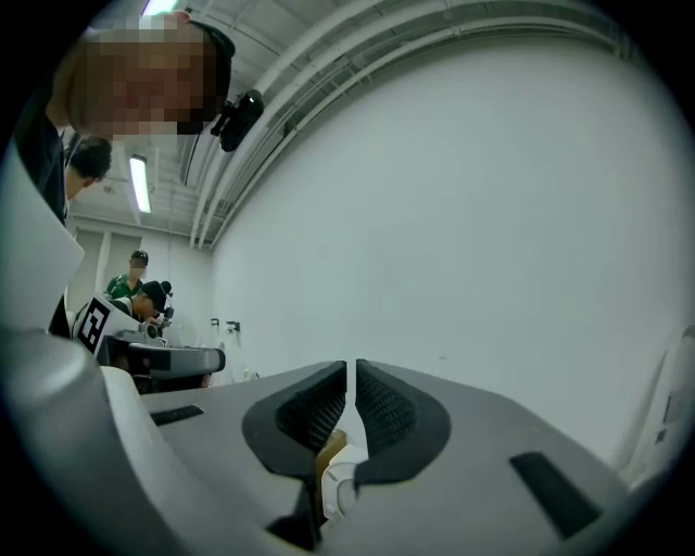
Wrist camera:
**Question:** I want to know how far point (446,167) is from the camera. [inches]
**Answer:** 17.6in

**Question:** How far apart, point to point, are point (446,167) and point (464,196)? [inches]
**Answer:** 5.1in

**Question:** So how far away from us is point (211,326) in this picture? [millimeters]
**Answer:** 2618mm

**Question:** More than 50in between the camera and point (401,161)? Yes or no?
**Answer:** No

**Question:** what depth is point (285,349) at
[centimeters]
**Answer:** 89.4cm

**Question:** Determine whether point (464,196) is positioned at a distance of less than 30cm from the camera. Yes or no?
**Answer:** No

